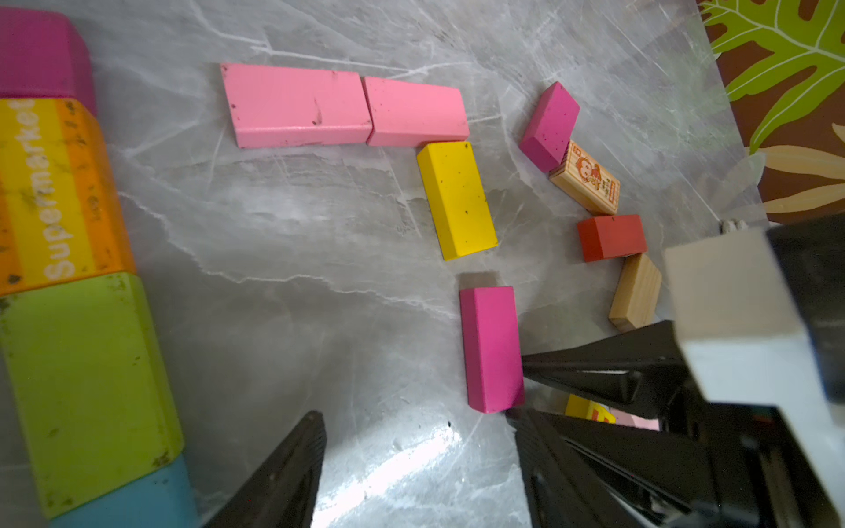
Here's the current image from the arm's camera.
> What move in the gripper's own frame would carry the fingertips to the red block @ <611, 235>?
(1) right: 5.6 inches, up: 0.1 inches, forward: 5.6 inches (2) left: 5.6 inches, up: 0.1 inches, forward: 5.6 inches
1
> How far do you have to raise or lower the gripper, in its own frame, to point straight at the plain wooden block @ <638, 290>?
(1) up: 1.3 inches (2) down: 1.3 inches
2
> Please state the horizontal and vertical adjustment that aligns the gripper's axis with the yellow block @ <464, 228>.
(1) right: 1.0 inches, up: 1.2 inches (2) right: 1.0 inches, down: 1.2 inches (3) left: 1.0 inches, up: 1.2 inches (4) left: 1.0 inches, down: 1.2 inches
1
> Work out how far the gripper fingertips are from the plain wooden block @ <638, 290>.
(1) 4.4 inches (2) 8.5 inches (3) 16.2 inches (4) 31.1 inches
2
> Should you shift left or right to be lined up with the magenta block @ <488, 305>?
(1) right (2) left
1
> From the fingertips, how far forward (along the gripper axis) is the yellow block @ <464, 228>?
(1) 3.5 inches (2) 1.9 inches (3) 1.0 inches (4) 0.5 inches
1
